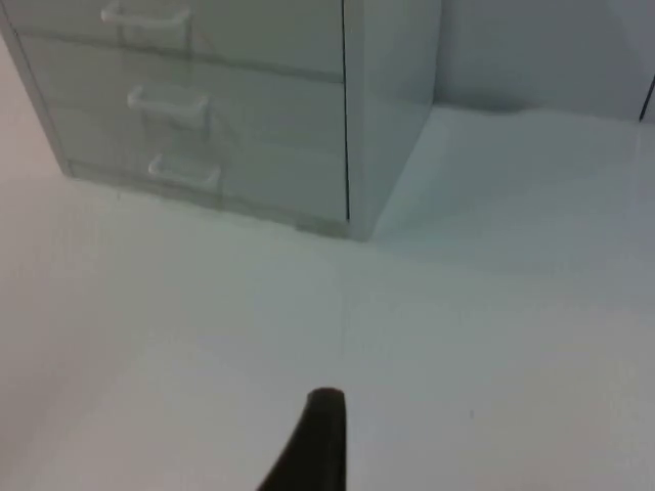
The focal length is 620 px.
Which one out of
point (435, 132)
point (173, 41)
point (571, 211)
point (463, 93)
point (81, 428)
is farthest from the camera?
point (463, 93)

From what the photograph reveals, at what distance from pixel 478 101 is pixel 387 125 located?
253 mm

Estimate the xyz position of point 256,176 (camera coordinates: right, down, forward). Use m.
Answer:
(-0.065, -0.081, 0.579)

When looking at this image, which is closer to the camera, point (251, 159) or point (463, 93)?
point (251, 159)

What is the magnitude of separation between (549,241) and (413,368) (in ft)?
0.644

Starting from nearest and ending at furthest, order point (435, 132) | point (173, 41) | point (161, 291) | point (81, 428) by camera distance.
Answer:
point (81, 428)
point (173, 41)
point (161, 291)
point (435, 132)

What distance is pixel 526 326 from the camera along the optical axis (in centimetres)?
51.1

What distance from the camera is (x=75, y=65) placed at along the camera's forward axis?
0.560 meters

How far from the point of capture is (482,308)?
0.527m

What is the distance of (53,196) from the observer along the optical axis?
662 mm

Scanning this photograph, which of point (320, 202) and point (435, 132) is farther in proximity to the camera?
point (435, 132)

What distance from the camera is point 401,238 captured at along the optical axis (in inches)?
23.33

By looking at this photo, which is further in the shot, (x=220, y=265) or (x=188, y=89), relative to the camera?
(x=220, y=265)

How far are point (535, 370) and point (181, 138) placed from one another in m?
0.368

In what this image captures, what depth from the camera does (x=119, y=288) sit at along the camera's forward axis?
56.2cm

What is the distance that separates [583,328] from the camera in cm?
50.8

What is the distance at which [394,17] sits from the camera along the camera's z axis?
0.518m

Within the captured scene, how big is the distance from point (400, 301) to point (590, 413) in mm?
169

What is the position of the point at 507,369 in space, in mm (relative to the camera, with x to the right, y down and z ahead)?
(139, 82, 482)

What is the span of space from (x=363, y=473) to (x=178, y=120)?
0.343 m

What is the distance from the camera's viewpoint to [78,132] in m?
0.623

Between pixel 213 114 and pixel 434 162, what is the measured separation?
254 mm

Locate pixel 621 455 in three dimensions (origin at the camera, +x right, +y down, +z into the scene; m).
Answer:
(0.201, 0.131, 0.429)
